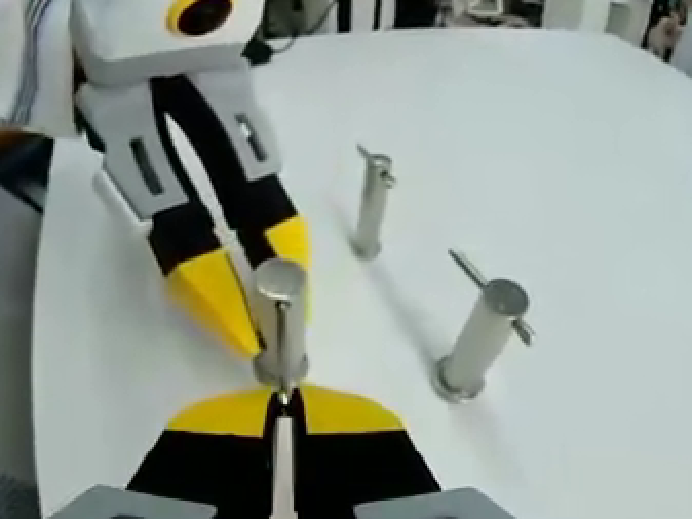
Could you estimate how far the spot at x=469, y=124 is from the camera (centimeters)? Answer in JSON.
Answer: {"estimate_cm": 39.0}
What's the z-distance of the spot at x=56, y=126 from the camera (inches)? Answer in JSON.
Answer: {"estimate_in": 7.4}
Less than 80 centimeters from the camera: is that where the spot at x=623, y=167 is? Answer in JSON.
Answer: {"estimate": true}
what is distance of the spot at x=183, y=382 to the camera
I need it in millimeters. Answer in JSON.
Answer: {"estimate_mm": 187}
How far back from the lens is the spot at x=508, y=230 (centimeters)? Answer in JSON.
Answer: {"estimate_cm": 28.5}
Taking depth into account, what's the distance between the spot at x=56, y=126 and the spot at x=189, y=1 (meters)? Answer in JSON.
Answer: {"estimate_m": 0.125}
